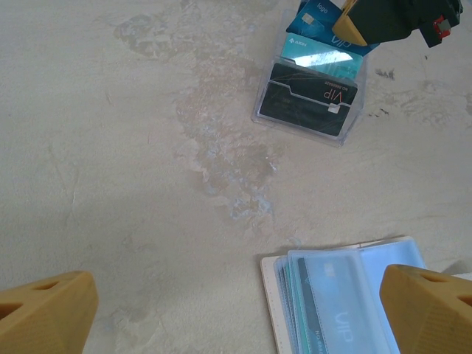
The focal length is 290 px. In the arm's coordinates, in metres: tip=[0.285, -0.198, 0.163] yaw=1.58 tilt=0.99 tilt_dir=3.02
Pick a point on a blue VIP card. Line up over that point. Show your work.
Blue VIP card: at (315, 20)
Going straight down, the gripper lands at: (196, 314)
Error right in the picture ≈ 0.095 m
Error up in the picture ≈ 0.271 m
Picture right, in the arm's axes = (cos(yaw), sin(yaw)) = (cos(1.58), sin(1.58)) = (-0.009, 1.000)
Picture up, in the arm's axes = (-sin(yaw), cos(yaw)) = (-1.000, -0.009)
Move = error right × picture right + error up × picture up = 0.095 × (-0.009, 1.000) + 0.271 × (-1.000, -0.009) = (-0.272, 0.093) m
Target = tip + move = (0.285, -0.198) + (-0.272, 0.093) = (0.013, -0.105) m
Length of the move = √((-0.272)² + 0.093²) = 0.287 m
Already lined up (within 0.02 m)? 0.287 ≥ 0.02, so no
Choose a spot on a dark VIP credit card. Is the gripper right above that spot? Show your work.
Dark VIP credit card: at (293, 88)
Going straight down, the gripper lands at: (196, 314)
Error right in the picture ≈ 0.078 m
Error up in the picture ≈ 0.204 m
Picture right, in the arm's axes = (cos(yaw), sin(yaw)) = (cos(1.58), sin(1.58)) = (-0.009, 1.000)
Picture up, in the arm's axes = (-sin(yaw), cos(yaw)) = (-1.000, -0.009)
Move = error right × picture right + error up × picture up = 0.078 × (-0.009, 1.000) + 0.204 × (-1.000, -0.009) = (-0.205, 0.076) m
Target = tip + move = (0.285, -0.198) + (-0.205, 0.076) = (0.080, -0.122) m
Length of the move = √((-0.205)² + 0.076²) = 0.219 m
Lined up (within 0.02 m)? 0.219 ≥ 0.02, so no
